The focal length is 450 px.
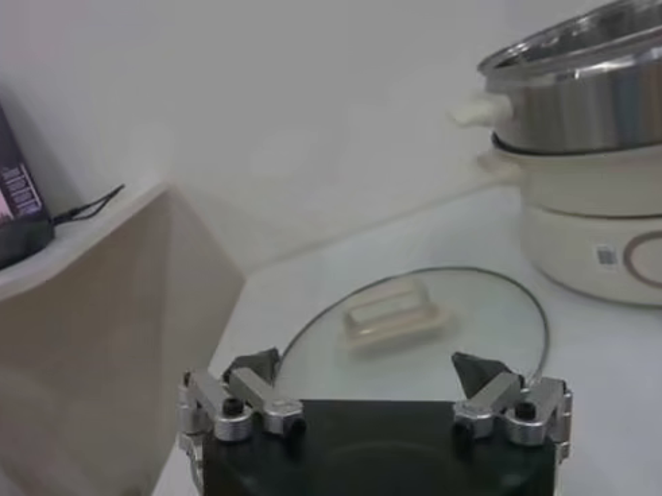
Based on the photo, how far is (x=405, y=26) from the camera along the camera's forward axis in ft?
2.10

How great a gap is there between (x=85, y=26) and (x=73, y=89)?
0.10m

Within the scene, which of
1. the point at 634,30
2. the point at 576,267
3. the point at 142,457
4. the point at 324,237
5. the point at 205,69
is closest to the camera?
the point at 576,267

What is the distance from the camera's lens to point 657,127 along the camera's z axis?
28.1cm

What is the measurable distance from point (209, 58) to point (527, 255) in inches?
21.03

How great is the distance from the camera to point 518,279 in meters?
0.47

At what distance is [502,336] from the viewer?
0.40 meters

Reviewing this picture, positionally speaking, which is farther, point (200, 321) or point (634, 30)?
point (200, 321)

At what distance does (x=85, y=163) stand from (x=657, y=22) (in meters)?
0.82

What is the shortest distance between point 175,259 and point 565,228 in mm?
658

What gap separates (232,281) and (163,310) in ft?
0.51

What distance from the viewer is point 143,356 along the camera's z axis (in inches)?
35.74

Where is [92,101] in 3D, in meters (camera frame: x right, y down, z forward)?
(-0.378, -0.232, 0.716)

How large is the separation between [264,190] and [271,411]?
2.079ft

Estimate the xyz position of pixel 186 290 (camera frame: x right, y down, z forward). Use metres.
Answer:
(-0.270, 0.080, 0.841)

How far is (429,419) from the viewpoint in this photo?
5.98 inches

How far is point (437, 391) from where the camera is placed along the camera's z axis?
1.240ft

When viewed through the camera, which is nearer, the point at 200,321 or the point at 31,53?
the point at 31,53

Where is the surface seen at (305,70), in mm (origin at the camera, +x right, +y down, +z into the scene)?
(-38, -268, 674)

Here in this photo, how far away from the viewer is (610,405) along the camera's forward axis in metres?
0.30

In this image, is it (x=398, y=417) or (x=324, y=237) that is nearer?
(x=398, y=417)

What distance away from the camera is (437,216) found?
0.70 meters

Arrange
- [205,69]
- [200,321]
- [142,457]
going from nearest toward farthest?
1. [205,69]
2. [200,321]
3. [142,457]
